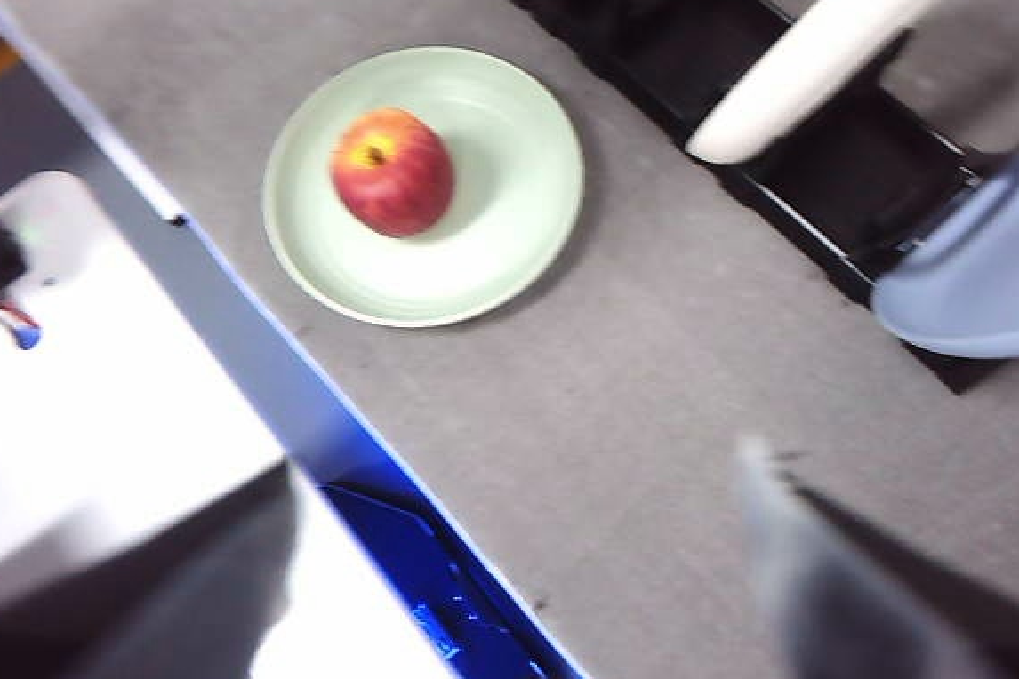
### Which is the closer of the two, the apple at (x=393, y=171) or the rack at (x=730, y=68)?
The apple is nearer the lens.

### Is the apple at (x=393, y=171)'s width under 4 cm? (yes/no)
no

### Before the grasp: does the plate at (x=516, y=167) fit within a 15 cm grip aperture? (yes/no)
no

